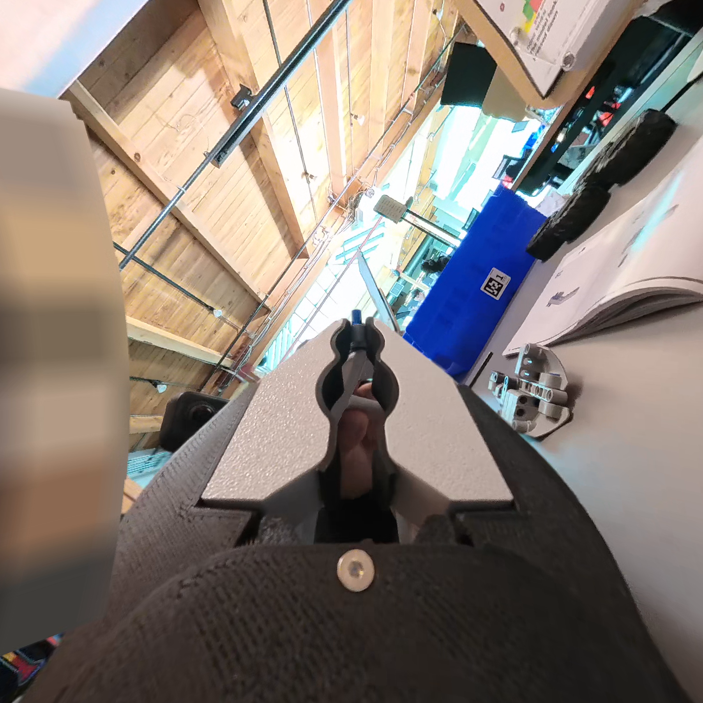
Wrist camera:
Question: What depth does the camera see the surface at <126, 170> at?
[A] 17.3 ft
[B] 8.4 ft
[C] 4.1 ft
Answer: [B]

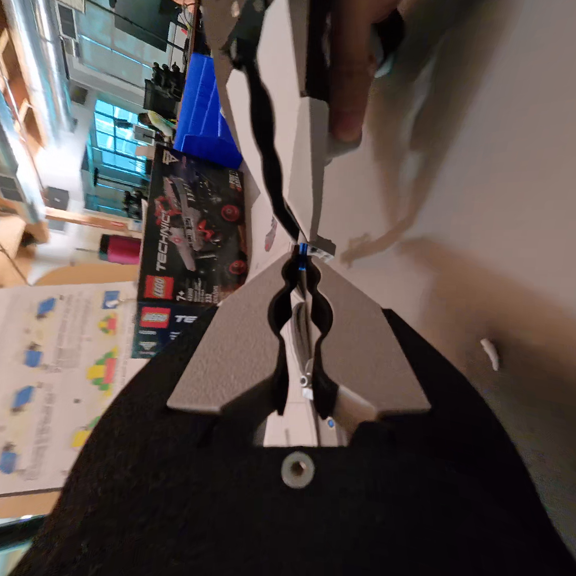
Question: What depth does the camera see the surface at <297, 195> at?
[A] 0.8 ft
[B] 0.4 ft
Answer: [B]

